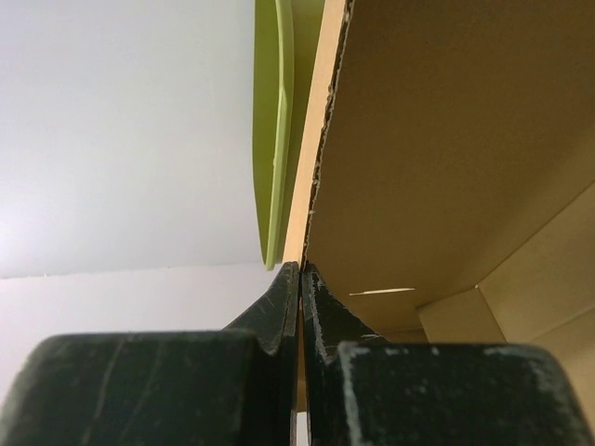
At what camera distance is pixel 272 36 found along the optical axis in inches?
20.57

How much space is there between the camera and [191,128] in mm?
658

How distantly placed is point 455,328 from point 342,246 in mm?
150

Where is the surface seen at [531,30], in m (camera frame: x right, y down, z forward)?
(0.083, -0.073, 0.133)

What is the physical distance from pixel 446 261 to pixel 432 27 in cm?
16.8

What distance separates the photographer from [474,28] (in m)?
0.13

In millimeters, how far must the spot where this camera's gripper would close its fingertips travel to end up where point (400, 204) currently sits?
74

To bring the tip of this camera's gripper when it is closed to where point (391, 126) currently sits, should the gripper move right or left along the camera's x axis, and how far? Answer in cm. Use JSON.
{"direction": "right", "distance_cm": 3.8}

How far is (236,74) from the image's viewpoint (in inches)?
23.33

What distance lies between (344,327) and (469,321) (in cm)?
25.4

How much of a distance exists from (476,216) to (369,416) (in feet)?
0.69

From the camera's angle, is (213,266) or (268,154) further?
(213,266)

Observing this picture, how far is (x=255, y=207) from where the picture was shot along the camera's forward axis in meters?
0.85

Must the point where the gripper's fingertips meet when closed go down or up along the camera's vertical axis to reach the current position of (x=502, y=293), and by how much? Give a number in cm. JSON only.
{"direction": "down", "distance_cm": 3.3}

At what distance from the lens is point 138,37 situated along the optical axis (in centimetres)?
52.4

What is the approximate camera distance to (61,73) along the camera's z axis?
0.55m

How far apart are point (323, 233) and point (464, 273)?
0.14 m

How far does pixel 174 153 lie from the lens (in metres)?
0.70

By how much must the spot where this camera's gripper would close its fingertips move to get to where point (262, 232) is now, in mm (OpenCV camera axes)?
(-68, -11, 456)

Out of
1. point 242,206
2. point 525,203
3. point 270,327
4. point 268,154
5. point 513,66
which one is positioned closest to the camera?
point 270,327

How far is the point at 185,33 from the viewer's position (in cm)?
53.1

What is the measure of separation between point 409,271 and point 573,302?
10.2 cm

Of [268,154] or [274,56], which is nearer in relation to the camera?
[274,56]

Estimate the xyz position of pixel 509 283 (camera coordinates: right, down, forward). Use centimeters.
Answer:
(15.6, 4.2, 27.7)

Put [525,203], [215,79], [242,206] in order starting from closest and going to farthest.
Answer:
1. [525,203]
2. [215,79]
3. [242,206]

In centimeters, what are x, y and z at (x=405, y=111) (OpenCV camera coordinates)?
(4.1, -4.8, 14.9)
